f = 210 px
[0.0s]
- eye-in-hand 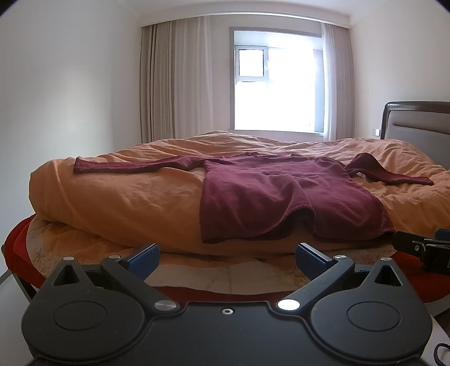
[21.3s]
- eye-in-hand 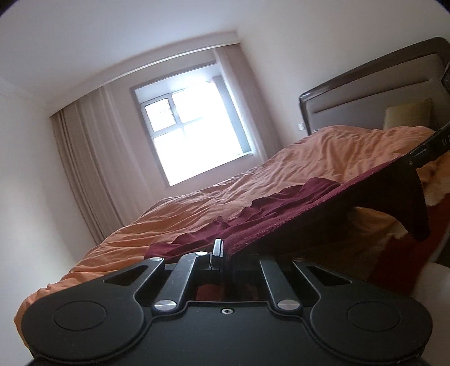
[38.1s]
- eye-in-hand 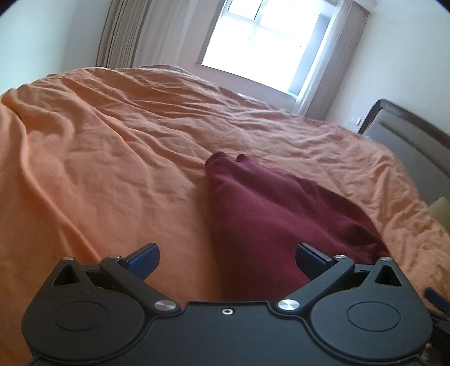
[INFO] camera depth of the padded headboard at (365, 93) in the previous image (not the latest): 125.1 centimeters
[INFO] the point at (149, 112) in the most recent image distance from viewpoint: 44.3 centimeters
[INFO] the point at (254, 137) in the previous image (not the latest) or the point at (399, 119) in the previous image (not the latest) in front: the point at (399, 119) in the previous image (not the latest)
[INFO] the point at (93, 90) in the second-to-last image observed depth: 243.5 centimeters
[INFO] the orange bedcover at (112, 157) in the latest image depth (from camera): 25.2 centimeters
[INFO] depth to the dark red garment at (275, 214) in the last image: 22.1 centimeters
